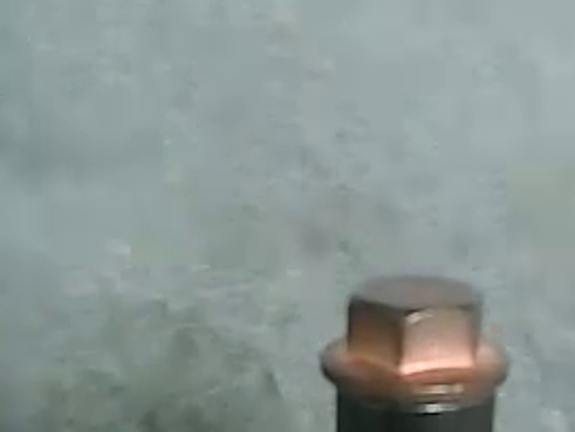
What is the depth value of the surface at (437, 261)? 27.4 cm
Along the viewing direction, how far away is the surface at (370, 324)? 11.0 cm
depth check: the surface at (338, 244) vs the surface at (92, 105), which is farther the surface at (92, 105)
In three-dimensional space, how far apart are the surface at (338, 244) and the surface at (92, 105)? 9.9 cm
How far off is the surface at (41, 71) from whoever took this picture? 34.3 cm
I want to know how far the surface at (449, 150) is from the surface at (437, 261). 5.3 cm
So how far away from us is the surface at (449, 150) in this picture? 31.3 cm
